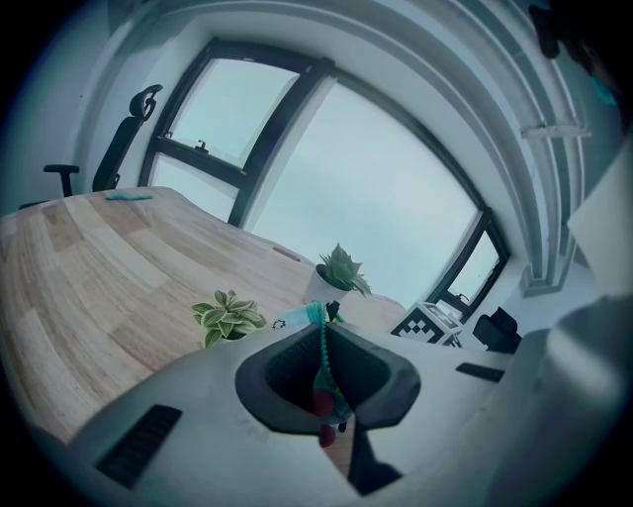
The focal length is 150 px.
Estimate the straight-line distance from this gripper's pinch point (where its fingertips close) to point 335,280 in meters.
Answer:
0.225

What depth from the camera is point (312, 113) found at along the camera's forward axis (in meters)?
0.685

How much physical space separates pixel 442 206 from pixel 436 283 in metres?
0.681

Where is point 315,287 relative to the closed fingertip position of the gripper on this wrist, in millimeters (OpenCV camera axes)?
(-19, 32, 236)

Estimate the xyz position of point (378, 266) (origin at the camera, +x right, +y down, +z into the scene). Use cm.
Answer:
(42.7, 11.0, 104.0)

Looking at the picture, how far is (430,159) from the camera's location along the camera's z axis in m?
0.791

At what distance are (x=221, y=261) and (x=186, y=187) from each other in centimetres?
88.3

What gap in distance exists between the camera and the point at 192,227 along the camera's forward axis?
38.1cm

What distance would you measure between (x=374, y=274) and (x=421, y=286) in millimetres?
503

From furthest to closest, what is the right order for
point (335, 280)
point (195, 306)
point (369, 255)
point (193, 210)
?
point (369, 255), point (193, 210), point (335, 280), point (195, 306)

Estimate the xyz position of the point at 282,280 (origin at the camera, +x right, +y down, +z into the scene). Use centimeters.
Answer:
(-10.6, 8.3, 41.4)

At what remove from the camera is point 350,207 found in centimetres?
89.2

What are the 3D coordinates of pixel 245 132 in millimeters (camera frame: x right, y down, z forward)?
(-439, -712, 693)

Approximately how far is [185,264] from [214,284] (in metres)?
0.083

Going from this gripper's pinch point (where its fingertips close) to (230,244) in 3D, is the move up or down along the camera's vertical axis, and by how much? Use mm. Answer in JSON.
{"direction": "up", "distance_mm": 78}

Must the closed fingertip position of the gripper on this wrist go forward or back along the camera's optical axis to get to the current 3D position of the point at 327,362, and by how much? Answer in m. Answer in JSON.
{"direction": "back", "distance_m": 0.020}

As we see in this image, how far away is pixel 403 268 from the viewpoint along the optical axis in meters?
1.058

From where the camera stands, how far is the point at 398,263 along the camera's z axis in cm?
104.1

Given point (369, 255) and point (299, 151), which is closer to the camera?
point (299, 151)

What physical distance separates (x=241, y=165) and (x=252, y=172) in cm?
14.2

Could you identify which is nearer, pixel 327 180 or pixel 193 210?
pixel 193 210

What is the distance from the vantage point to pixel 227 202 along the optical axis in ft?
2.621

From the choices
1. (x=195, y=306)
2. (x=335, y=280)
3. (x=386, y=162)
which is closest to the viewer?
(x=195, y=306)

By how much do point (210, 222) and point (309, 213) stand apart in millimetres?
557

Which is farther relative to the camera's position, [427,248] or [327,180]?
[427,248]

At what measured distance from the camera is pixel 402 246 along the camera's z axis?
994 millimetres

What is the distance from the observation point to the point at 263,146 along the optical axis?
2.181 ft
